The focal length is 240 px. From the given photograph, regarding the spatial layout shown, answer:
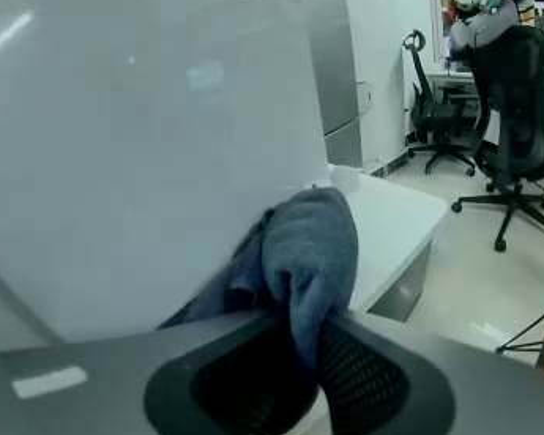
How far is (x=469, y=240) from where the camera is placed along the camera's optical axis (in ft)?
3.348

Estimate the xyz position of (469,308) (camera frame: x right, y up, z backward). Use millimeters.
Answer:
(799, -407, -770)

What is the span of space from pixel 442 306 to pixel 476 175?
1.259 meters

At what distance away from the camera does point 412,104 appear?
1717mm

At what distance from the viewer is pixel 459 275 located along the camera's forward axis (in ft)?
2.953

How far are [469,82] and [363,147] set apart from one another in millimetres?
1283

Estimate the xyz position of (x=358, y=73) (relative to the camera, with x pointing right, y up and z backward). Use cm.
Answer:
(51.7, 89.1, -123.9)

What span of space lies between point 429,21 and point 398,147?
1601 millimetres

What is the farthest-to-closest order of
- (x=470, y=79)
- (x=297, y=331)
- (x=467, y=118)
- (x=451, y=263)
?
(x=470, y=79)
(x=467, y=118)
(x=451, y=263)
(x=297, y=331)

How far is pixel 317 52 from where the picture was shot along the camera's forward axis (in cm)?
68.8

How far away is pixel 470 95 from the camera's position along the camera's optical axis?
3.762ft

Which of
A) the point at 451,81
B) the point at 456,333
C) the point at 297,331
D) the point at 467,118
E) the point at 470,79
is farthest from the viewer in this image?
the point at 451,81

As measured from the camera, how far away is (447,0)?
1.449 metres

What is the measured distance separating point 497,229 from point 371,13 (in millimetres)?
1561

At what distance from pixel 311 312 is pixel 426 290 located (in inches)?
43.14

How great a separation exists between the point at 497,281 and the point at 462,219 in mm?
470

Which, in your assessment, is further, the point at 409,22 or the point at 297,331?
the point at 409,22

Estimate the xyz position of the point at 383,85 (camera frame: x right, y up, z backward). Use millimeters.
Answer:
(772, 927, -1398)

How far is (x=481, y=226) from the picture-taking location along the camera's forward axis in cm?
105.1

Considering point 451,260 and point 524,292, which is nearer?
point 524,292

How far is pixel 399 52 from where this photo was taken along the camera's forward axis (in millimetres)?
1379

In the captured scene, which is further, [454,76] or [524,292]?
[454,76]

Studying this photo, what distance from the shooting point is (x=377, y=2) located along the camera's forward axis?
109.7 centimetres
